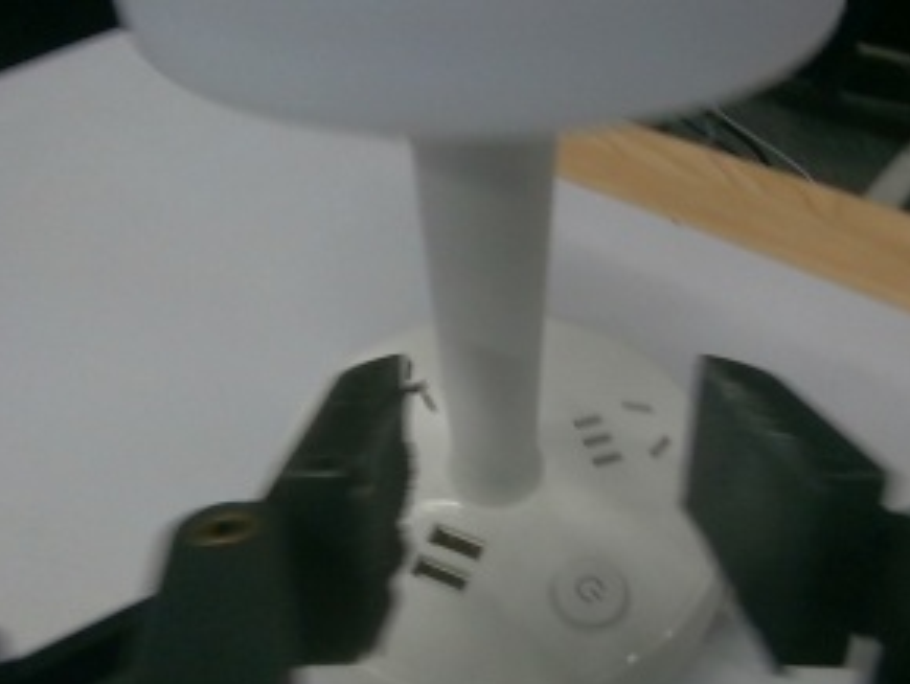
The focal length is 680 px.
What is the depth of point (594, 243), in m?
0.28
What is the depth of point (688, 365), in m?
0.23
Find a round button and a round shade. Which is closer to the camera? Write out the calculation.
Round button: at (591, 594), depth ≈ 14.9 cm
Round shade: at (396, 67), depth ≈ 6.0 cm
Depths: 6.0 < 14.9
Closer to the camera: round shade
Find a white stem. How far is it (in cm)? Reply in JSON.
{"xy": [484, 180], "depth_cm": 10.4}
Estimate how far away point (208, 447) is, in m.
0.22
